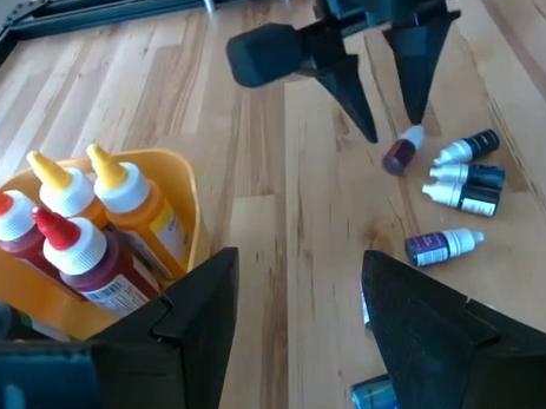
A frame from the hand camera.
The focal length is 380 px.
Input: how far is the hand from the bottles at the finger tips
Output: 16.7 centimetres
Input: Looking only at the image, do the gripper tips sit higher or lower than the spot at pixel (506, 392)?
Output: higher
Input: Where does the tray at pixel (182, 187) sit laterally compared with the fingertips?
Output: left by 7.0 centimetres
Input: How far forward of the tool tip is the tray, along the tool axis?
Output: 14.3 centimetres
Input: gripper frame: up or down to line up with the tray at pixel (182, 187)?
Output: down
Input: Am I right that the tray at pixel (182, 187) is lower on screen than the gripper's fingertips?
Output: no
